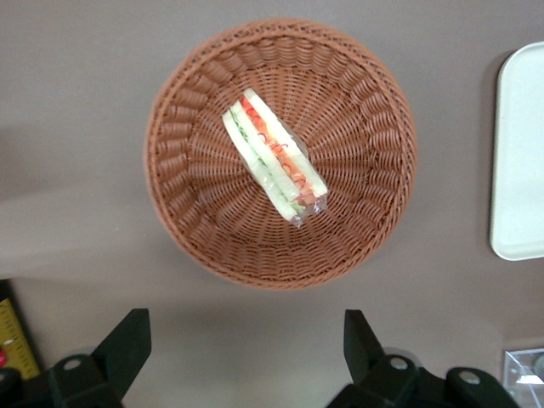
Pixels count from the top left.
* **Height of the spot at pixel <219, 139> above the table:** 0.017 m
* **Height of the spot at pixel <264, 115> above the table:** 0.066 m
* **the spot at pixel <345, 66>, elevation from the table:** 0.042 m
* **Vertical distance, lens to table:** 0.407 m
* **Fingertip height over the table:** 0.266 m
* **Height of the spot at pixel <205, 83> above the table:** 0.032 m
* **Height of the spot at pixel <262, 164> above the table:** 0.096 m
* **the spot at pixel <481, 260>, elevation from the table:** 0.000 m
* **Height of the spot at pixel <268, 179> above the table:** 0.109 m
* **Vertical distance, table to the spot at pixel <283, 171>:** 0.110 m
